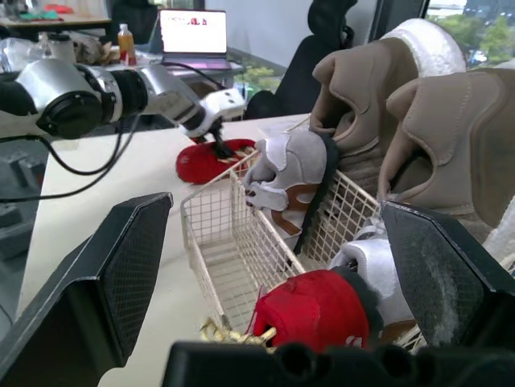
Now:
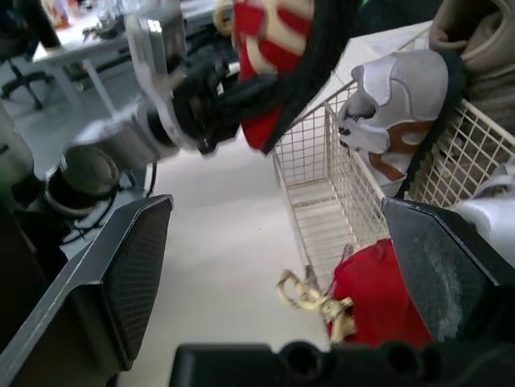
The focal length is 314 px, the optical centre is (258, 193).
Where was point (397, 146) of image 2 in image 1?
[293, 204]
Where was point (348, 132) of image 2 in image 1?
[254, 194]
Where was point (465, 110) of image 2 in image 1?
[339, 178]
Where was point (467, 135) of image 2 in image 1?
[343, 197]
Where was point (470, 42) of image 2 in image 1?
[337, 129]
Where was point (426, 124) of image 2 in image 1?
[313, 187]
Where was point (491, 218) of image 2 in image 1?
[366, 253]
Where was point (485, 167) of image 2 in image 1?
[357, 221]
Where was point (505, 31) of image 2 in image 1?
[358, 124]
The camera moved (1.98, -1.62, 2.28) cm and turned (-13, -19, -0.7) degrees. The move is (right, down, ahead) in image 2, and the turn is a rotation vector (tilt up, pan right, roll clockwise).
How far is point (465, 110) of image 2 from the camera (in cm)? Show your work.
In image 1: (339, 178)
Lens distortion: small
Without the rotation = (339, 178) rotated by (13, 19, 0.7) degrees = (473, 97)
Disparity in y = 97 - 110 = -13 px
Pixels from centre = 97 - 193 = -96 px
Depth = (focal length × move down - pixels from centre × move ahead) / disparity = (314 × (-1.62) - (-96) × 2.28) / (-13) = (-508.68 - (-218.88)) / (-13) = -289.8 / (-13) = 22.3 cm
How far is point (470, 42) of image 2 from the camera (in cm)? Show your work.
In image 1: (337, 129)
Lens distortion: small
Without the rotation = (337, 129) rotated by (13, 19, 0.7) degrees = (478, 33)
Disparity in y = 33 - 42 = -9 px, too small to triangulate
Estimated depth ≈ 21.7 cm
